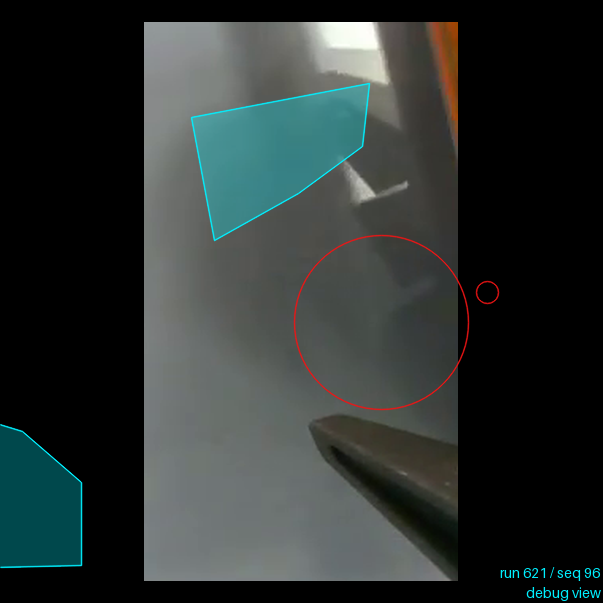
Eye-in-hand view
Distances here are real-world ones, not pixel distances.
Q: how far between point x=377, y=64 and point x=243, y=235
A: roughly 65 mm
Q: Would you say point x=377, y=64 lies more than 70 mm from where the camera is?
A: Yep.
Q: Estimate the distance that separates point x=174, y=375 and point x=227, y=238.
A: It's about 41 mm.
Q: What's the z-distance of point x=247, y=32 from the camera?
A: Close to 154 mm.
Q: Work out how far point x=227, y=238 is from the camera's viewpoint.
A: Roughly 153 mm.
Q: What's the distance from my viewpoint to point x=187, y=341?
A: Roughly 154 mm.
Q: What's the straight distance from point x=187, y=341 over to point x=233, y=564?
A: They're about 61 mm apart.
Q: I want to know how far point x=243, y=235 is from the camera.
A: Its depth is about 152 mm.
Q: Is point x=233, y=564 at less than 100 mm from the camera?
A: Nope.
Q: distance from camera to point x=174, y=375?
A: Maybe 154 mm.
